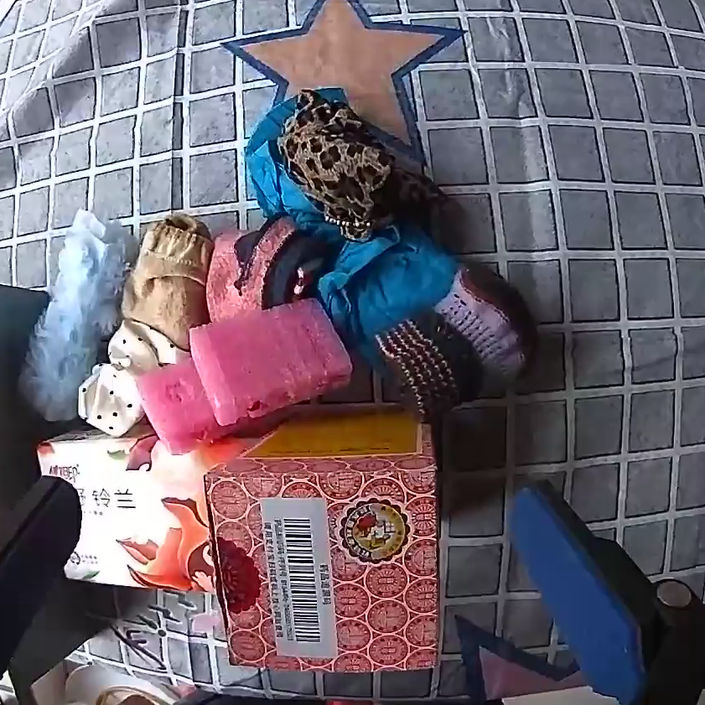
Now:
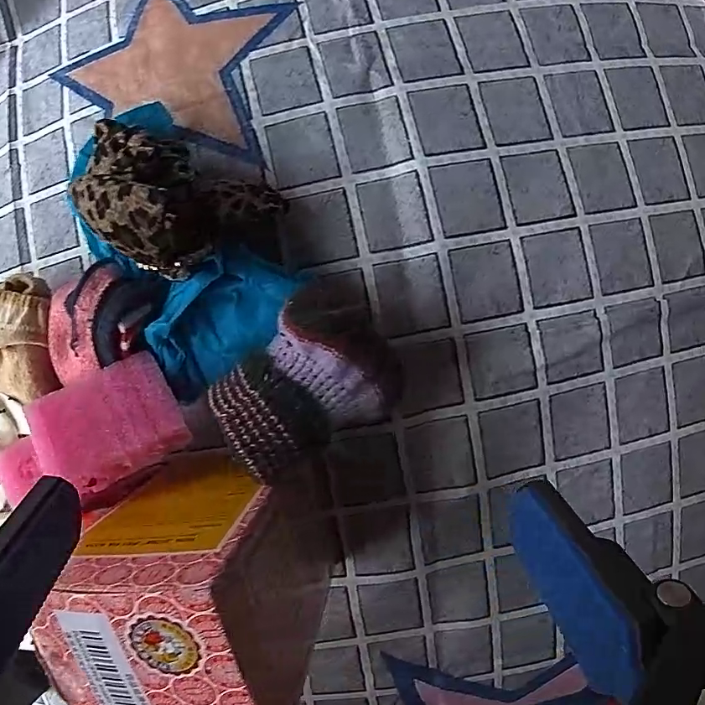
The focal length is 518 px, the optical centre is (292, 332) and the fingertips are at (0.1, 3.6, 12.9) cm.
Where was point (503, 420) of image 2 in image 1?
[593, 409]
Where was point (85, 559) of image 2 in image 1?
[282, 460]
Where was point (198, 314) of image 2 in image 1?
[370, 273]
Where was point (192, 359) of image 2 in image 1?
[356, 312]
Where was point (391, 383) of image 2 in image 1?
[529, 354]
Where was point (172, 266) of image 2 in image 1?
[364, 224]
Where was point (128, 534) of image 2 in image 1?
[310, 446]
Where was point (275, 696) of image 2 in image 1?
[437, 601]
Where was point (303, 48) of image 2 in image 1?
[466, 70]
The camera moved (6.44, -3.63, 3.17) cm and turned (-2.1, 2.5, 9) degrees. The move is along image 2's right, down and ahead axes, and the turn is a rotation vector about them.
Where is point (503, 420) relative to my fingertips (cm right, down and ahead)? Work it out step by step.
Match in image 1: (593, 409)
Lens distortion: noticeable, but triangulation still works here
With the camera's turn undone = (593, 409) rotated by (2.1, -2.5, -9) degrees = (569, 343)
Disparity in y = 343 - 420 = -77 px
Pixels from centre = 343 - 332 = 11 px
Depth = (focal length * move down - pixels from centre * move ahead) / disparity = (518 * (-3.63) - 11 * 3.17) / (-77) = (-1880.34 - 34.87) / (-77) = -1915.21 / (-77) = 24.9 cm
Right of the camera: about 10.8 cm
Down from the camera: about 4.5 cm
Offset = (right, down, depth) - fingertips = (10.8, 4.5, 24.9) - (0.1, 3.6, 12.9) = (10.7, 0.9, 12.0) cm
Between the fingers? no
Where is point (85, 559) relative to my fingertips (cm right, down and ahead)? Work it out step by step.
Match in image 1: (282, 460)
Lens distortion: too large to triangulate
Estimated depth: about 15.2 cm
Right of the camera: about -6.9 cm
Down from the camera: about 7.6 cm
Offset = (right, down, depth) - fingertips = (-6.9, 7.6, 15.2) - (0.1, 3.6, 12.9) = (-7.0, 4.0, 2.3) cm
Between the fingers? no
